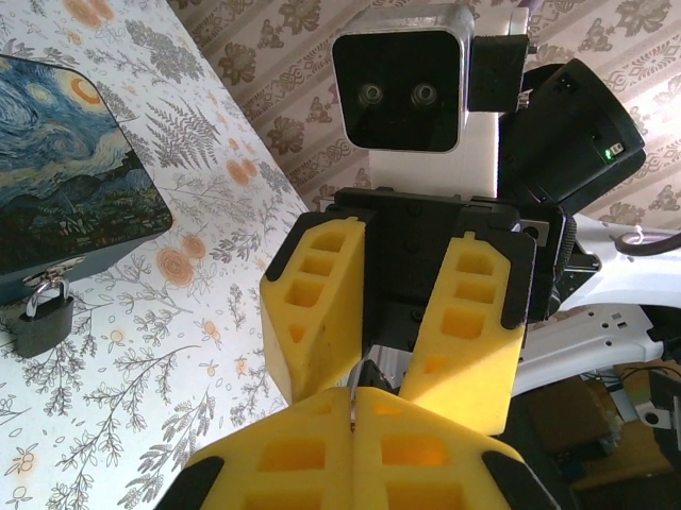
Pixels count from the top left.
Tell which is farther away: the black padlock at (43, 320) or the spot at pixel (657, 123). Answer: the spot at pixel (657, 123)
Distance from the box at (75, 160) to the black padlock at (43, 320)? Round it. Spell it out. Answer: ten centimetres
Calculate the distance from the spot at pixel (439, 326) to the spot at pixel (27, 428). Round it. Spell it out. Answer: twenty-five centimetres
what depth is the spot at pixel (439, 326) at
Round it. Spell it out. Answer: eleven centimetres
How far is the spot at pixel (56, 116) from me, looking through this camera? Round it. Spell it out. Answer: twenty-five centimetres
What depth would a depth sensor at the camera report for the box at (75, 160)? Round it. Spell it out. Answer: twenty-five centimetres
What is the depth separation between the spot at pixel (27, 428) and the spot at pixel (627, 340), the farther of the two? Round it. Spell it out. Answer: seventeen centimetres
